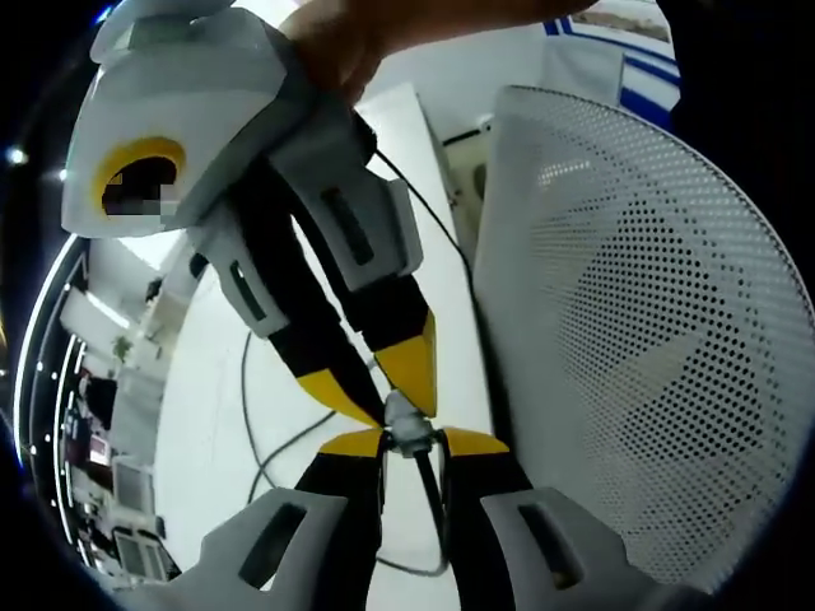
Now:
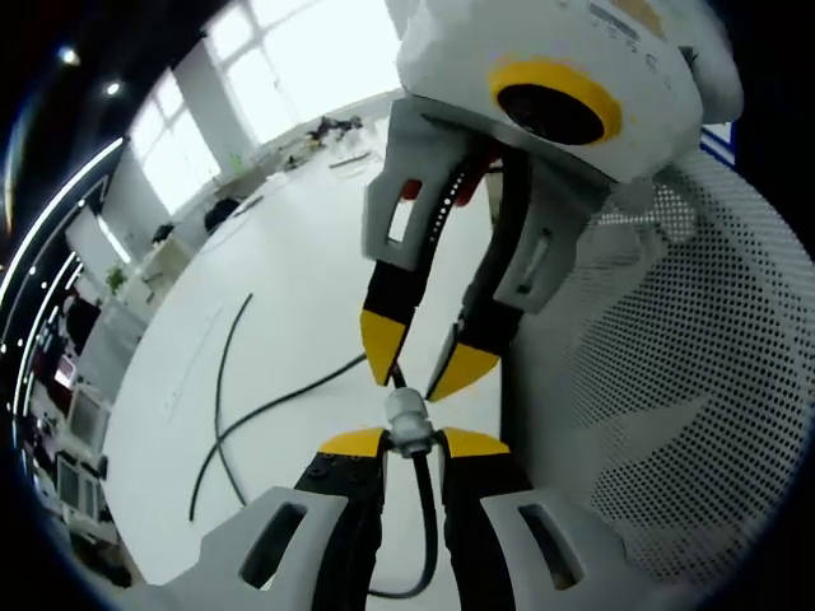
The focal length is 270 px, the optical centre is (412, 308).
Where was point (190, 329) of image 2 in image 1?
[206, 375]
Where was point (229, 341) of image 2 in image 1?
[244, 378]
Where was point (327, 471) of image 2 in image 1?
on the gripper
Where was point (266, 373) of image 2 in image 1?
[284, 398]
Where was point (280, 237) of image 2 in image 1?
hidden
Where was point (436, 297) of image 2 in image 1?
hidden
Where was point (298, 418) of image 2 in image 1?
[320, 431]
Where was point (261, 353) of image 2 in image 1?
[275, 381]
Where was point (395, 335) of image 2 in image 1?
moved
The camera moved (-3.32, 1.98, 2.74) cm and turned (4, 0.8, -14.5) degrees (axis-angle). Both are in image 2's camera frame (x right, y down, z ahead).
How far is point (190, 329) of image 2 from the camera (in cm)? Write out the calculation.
Same point in image 1: (206, 375)
Lens distortion: too large to triangulate
Estimated depth ≈ 50.4 cm
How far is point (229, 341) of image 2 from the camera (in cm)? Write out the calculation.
Same point in image 1: (244, 378)
Lens distortion: too large to triangulate
Estimated depth ≈ 41.3 cm
